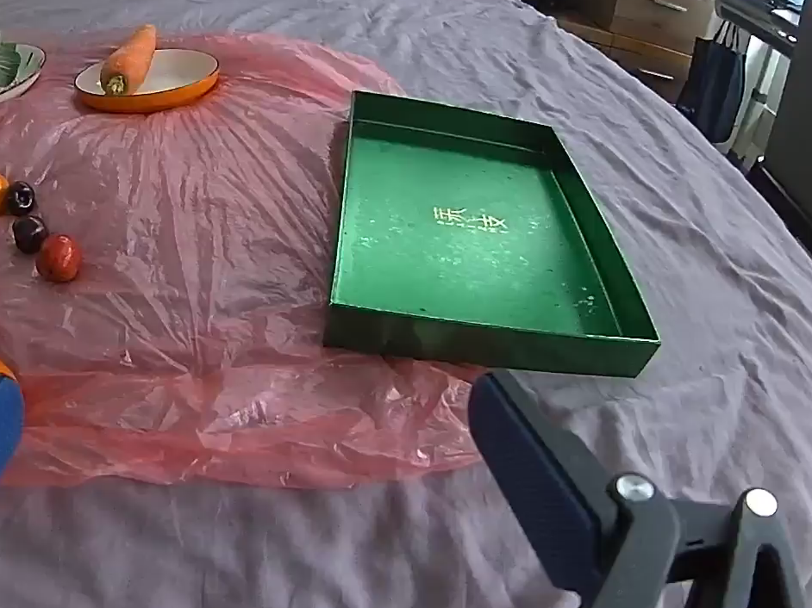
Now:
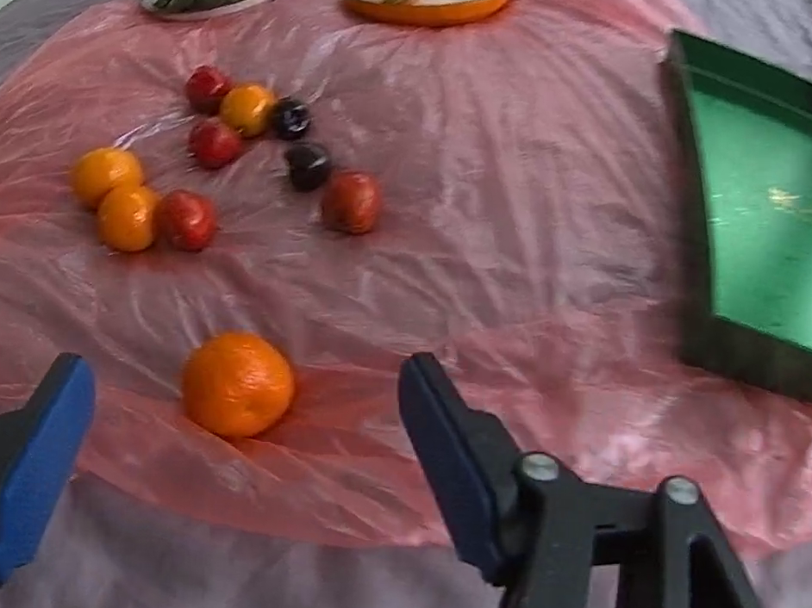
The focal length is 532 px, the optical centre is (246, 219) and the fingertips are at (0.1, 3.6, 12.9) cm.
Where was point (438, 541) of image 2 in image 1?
[122, 474]
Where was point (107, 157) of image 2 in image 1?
out of view
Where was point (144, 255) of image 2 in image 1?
out of view
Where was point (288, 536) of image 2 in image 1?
[20, 483]
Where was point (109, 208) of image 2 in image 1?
out of view
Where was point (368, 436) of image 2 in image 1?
[70, 414]
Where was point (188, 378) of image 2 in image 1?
out of view
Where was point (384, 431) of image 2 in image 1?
[80, 410]
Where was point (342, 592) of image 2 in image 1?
[67, 525]
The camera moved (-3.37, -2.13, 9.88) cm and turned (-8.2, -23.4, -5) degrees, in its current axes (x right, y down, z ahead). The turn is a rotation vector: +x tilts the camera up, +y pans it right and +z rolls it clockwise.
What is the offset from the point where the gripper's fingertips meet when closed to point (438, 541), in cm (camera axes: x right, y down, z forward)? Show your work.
Match in image 1: (122, 474)
Lens distortion: too large to triangulate
Depth ≈ 14.3 cm
Right of the camera ≈ 6.3 cm
Down from the camera ≈ 10.6 cm
From the fingertips = (right, down, depth) − fingertips = (6.3, 10.6, 14.3) − (0.1, 3.6, 12.9) = (6.2, 7.0, 1.4) cm
Would closing now pinch that exact spot? no
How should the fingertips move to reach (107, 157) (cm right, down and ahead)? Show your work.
Match in image 1: out of view, so can't triangulate
Depth ≈ 32.9 cm
Right of the camera ≈ -8.8 cm
Down from the camera ≈ -4.0 cm
From the fingertips = (right, down, depth) − fingertips = (-8.8, -4.0, 32.9) − (0.1, 3.6, 12.9) = (-8.9, -7.6, 20.0) cm
Would closing now pinch that exact spot? no
